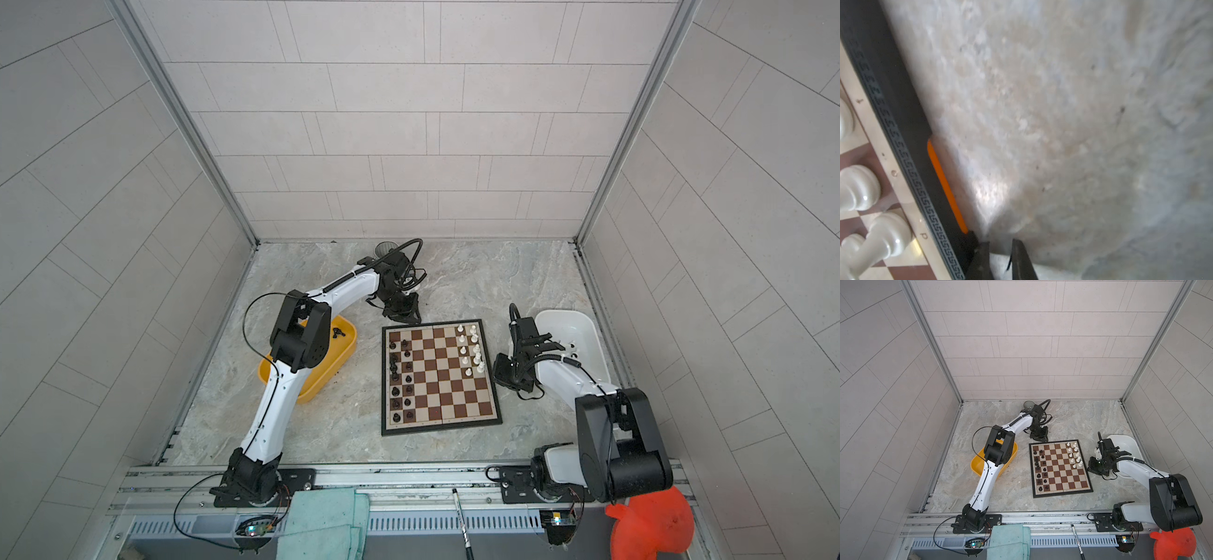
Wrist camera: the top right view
1. What's the spatial distance between the orange strip at (947, 187) and point (1079, 113)? Answer in centimeters. Number only.
6.5
2. Please report the distance between the lens and point (1080, 204). Answer in centimeters. Number only.
8.0
3. Which sits further from the lens, the orange strip at (947, 187) or point (1022, 12)?
orange strip at (947, 187)
4. Checking: how far is point (1006, 193) from my camera right now? Answer in centimeters. Number only.
8.4
5. Point (967, 216) or point (975, 10): which one is nearer the camera?
point (975, 10)
